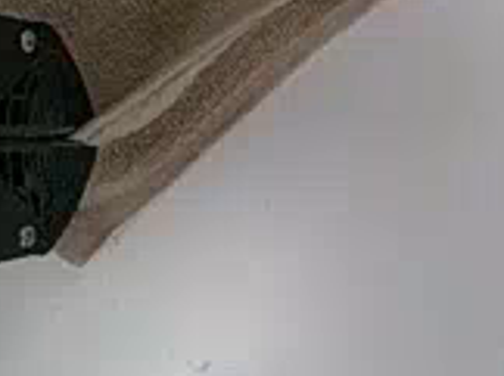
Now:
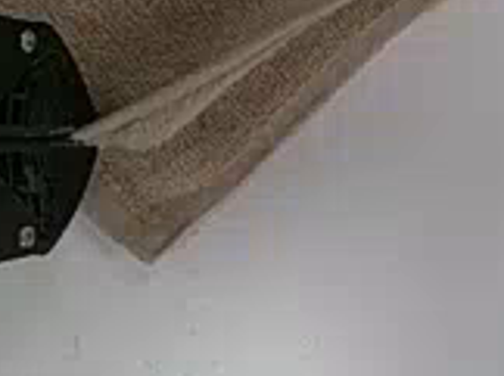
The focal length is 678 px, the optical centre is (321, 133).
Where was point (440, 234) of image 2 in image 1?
[380, 91]
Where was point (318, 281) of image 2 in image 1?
[264, 138]
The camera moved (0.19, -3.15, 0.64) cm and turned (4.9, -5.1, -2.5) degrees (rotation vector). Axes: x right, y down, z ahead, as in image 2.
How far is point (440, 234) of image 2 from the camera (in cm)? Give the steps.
Match in image 1: (380, 91)
Lens distortion: small
With the camera's turn undone = (380, 91) rotated by (-4.9, 5.1, 2.5) degrees = (442, 153)
Shift in y = 153 − 234 = -81 px
Pixels from centre = 153 − 133 = 20 px
Depth = (focal length × move down − pixels from centre × move ahead) / shift = (678 × (-3.15) − 20 × 0.64) / (-81) = (-2135.7 − 12.8) / (-81) = -2148.5 / (-81) = 26.5 cm
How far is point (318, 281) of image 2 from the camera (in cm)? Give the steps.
Match in image 1: (264, 138)
Lens distortion: small
With the camera's turn undone = (264, 138) rotated by (-4.9, 5.1, 2.5) degrees = (323, 195)
Shift in y = 195 − 281 = -86 px
Pixels from centre = 195 − 133 = 62 px
Depth = (focal length × move down − pixels from centre × move ahead) / shift = (678 × (-3.15) − 62 × 0.64) / (-86) = (-2135.7 − 39.68) / (-86) = -2175.38 / (-86) = 25.3 cm
